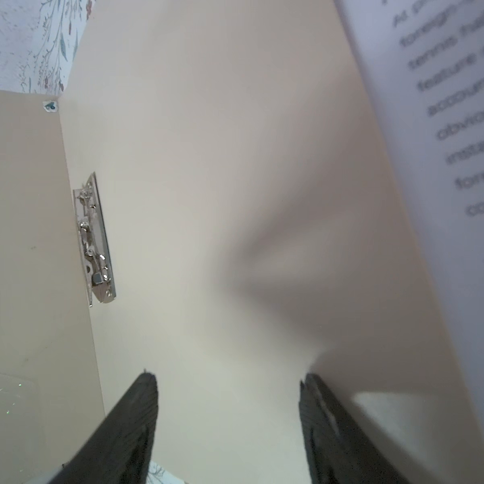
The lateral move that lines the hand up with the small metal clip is 11.1cm to the left.
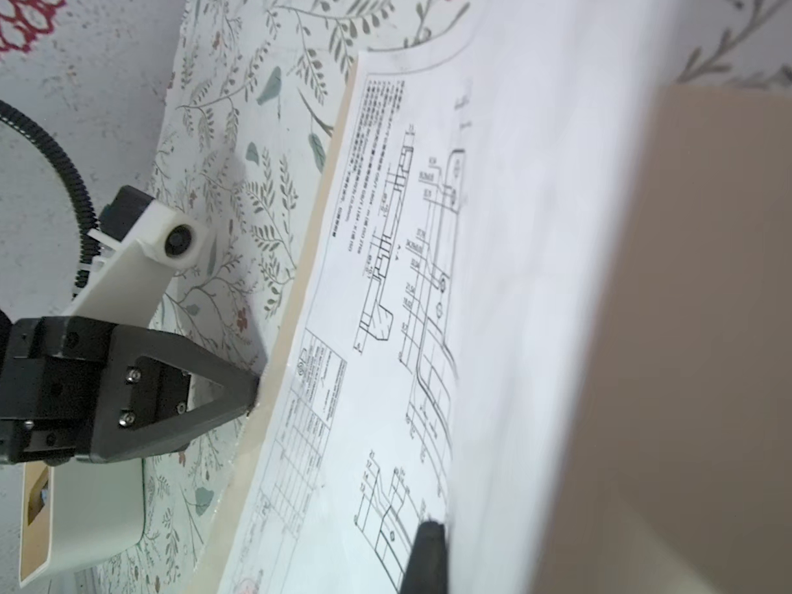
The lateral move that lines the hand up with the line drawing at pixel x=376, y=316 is 2.7cm to the left.
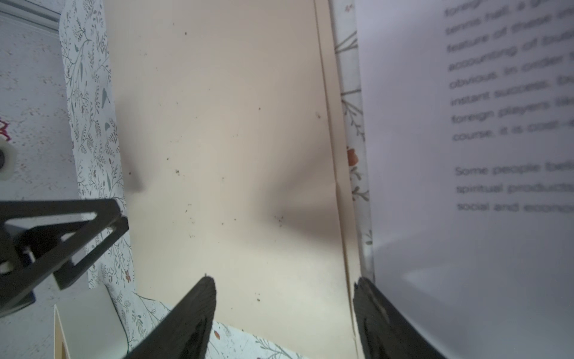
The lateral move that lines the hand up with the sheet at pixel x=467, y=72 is 7.0cm to the right.
